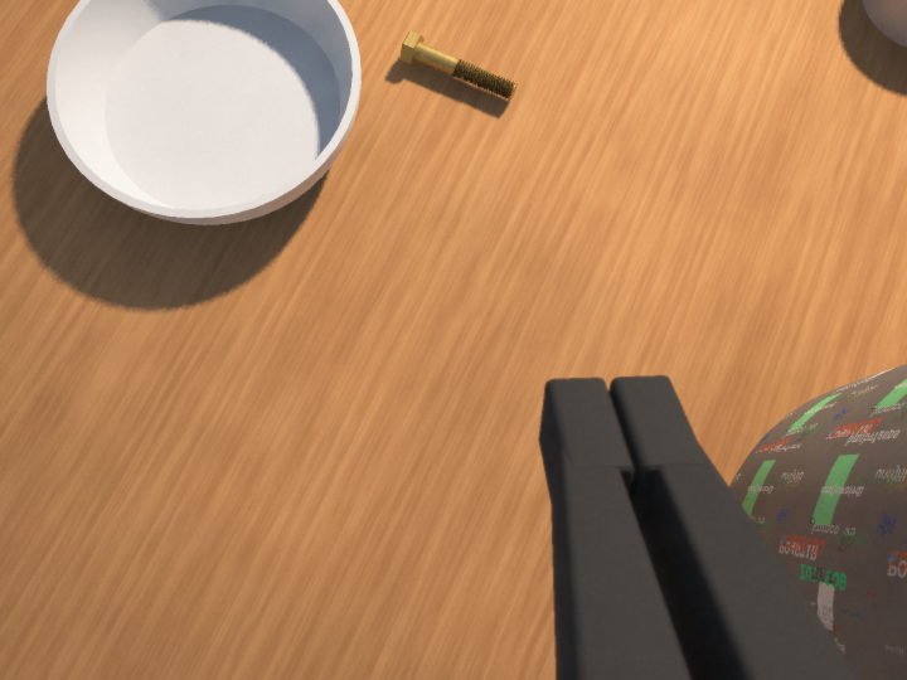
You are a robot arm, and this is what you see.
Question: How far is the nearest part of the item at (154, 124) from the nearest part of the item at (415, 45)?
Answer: 23 millimetres

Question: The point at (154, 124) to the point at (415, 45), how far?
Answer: 114 millimetres

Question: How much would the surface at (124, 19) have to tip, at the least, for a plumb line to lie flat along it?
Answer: 23 degrees

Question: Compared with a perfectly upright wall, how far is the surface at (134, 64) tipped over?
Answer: 90 degrees

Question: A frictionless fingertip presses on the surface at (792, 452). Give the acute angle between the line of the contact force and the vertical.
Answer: 87 degrees

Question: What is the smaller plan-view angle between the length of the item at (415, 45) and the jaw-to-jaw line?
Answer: 26 degrees

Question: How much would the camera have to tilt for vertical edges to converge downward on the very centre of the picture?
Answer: 12 degrees

